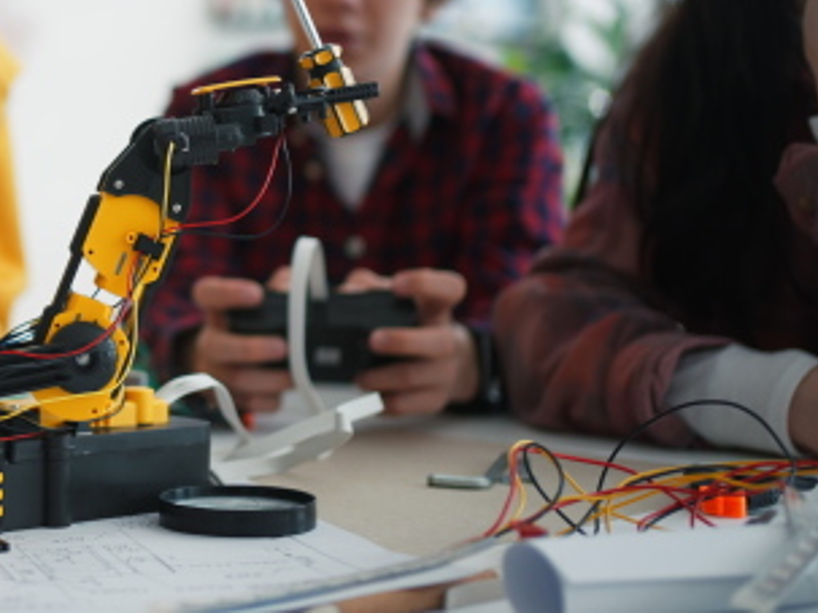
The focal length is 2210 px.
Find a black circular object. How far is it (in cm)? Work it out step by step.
Position in the image: (236, 511)
Edge pixels: (157, 509), (317, 517)
Span in pixels = √((317 - 157)² + (517 - 509)²) = 160 px
True span ≈ 8.6 cm
Depth = focal length × true span / span in pixels = 2210 × 8.6 / 160 = 118.8 cm
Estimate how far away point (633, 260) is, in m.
1.641
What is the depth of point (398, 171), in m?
1.983
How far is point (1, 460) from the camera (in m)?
1.190
